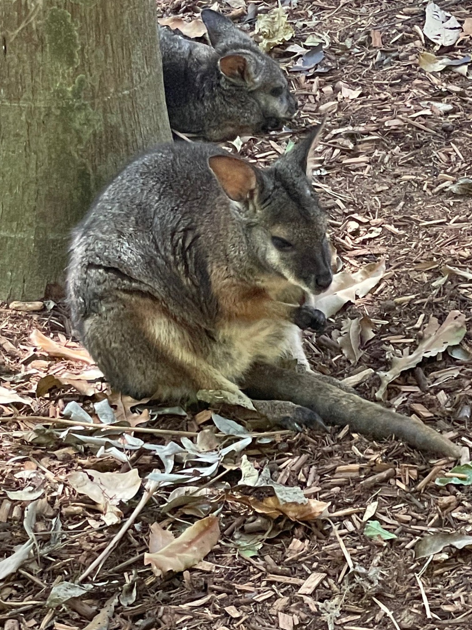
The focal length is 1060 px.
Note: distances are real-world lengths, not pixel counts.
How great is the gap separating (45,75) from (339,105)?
2.24 metres

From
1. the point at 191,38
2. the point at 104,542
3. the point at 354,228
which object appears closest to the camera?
the point at 104,542

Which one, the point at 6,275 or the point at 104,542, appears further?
the point at 6,275

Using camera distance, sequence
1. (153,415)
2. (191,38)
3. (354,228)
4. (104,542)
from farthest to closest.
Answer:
(191,38), (354,228), (153,415), (104,542)

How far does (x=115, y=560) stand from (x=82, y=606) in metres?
0.22

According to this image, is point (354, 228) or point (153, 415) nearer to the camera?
point (153, 415)

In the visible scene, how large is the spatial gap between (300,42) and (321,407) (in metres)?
3.38

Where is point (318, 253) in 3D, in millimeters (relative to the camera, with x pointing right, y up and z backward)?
(326, 246, -4190)

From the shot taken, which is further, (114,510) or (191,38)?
(191,38)

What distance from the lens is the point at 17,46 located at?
13.9ft

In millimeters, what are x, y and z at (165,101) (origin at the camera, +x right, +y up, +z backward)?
(-346, 1041, -5145)

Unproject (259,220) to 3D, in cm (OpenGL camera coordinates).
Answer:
(9, 38, -423)

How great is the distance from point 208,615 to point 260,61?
4083 mm

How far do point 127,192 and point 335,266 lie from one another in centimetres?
105

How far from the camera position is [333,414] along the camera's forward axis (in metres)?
3.94

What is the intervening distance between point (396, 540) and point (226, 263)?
1.48 metres

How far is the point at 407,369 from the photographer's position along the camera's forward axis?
13.7 ft

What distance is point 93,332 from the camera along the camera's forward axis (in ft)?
13.8

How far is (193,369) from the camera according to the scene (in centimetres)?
428

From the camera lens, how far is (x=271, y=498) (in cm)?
347

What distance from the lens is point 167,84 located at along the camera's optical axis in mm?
6582

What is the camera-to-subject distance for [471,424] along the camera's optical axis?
3824 millimetres

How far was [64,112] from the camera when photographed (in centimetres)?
438
